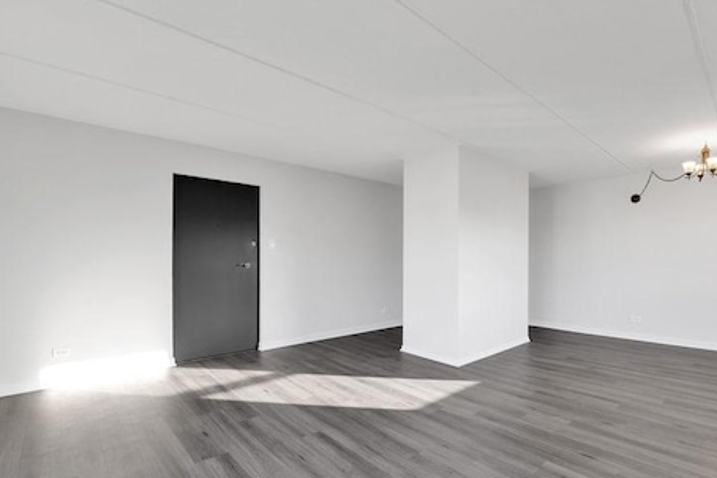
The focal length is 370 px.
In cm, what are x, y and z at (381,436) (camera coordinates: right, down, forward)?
(18, 137, 248)

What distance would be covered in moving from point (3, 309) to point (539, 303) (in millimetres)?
6871

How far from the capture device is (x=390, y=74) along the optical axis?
2.75m

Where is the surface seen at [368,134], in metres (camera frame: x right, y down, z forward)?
(0.16, -1.07, 4.03)

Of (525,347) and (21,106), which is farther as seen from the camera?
(525,347)

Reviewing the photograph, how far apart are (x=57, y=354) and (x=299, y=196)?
10.1 ft

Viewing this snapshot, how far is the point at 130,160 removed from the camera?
4.40 m

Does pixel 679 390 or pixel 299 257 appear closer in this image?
pixel 679 390

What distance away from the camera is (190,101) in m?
3.47

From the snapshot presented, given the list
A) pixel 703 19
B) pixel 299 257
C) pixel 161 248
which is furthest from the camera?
pixel 299 257

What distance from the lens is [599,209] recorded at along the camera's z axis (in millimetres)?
5604

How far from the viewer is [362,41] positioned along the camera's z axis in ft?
7.79

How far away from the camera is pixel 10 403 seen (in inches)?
137

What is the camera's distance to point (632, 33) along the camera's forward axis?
2063 mm

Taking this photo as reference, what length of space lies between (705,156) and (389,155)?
335 centimetres

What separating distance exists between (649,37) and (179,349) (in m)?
5.12

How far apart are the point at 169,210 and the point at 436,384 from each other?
3.49 metres

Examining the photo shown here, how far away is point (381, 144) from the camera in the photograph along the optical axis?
4309mm

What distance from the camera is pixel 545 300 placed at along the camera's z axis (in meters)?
6.20

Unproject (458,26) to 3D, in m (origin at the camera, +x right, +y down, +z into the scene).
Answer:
(0.59, -1.19, 2.15)

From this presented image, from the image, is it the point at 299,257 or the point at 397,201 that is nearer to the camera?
the point at 299,257

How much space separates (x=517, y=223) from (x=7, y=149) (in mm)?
5430

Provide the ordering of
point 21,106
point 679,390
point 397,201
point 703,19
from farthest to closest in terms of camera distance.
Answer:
point 397,201, point 21,106, point 679,390, point 703,19
